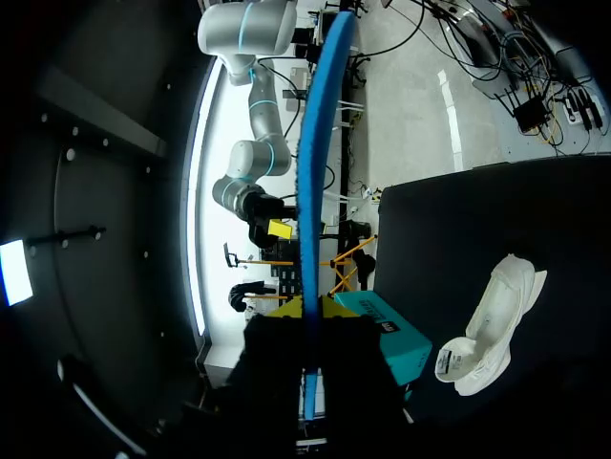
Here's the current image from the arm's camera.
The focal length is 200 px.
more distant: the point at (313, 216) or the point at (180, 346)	The point at (180, 346).
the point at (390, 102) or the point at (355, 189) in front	The point at (390, 102).
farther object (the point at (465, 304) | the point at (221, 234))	The point at (221, 234).
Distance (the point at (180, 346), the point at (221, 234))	2.2 metres.
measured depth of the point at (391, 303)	0.6 metres.
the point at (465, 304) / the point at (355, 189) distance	2.8 metres.
